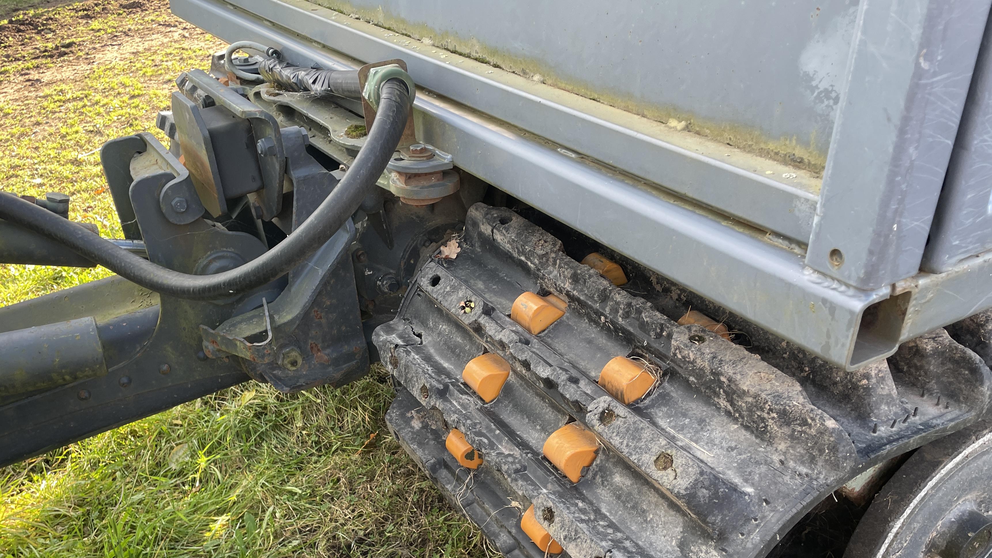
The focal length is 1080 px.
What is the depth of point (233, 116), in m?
1.657
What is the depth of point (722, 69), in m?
1.189
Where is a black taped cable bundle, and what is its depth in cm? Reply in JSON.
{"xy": [311, 79], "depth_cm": 184.8}
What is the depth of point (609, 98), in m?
1.341
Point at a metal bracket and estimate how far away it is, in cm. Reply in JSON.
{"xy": [259, 130], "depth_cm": 163.6}
